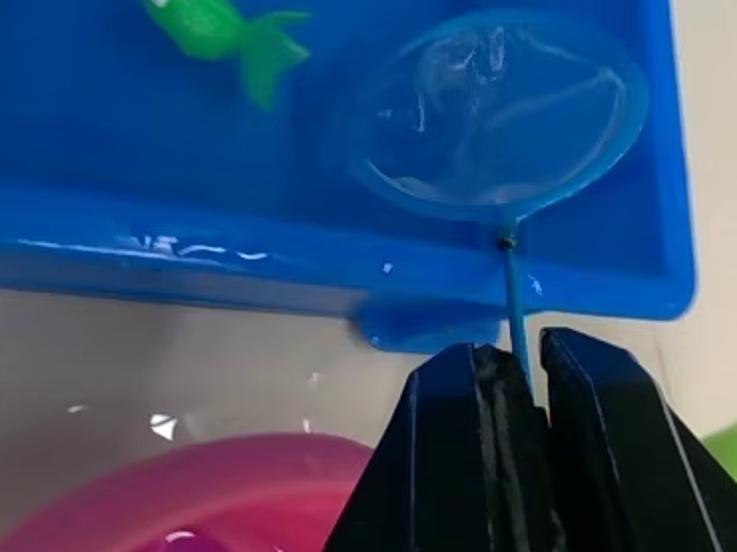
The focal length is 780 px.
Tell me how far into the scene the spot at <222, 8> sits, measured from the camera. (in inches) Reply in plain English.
Depth: 7.4 in.
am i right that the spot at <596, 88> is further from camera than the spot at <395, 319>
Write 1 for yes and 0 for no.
0
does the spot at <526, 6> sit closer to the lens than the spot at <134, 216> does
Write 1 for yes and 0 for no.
0
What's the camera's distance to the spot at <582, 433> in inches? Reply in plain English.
About 2.7 in from the camera.
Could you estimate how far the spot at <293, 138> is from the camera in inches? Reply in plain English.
8.2 in, roughly.
